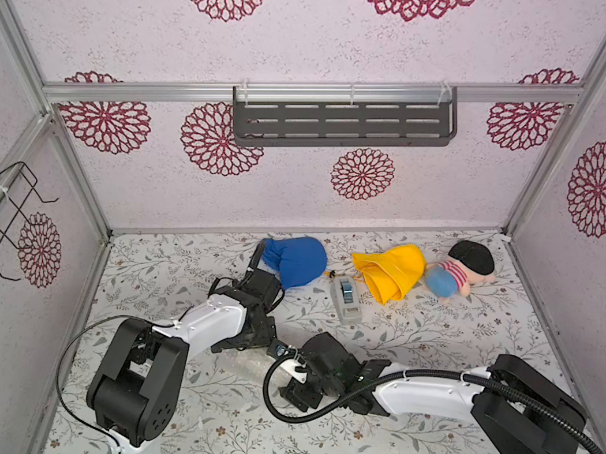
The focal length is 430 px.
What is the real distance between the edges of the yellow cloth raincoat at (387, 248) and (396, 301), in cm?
15.2
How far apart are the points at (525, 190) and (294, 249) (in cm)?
64.9
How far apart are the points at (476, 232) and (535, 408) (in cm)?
82.1
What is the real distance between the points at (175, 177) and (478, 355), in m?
0.872
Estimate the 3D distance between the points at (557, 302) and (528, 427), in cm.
74.6
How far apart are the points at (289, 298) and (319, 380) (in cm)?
35.4
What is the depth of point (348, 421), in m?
0.891
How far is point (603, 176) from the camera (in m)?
0.931
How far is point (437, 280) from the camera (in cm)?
105.8
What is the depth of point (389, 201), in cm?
122.1
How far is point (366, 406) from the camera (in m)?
0.657
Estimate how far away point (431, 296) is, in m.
1.099
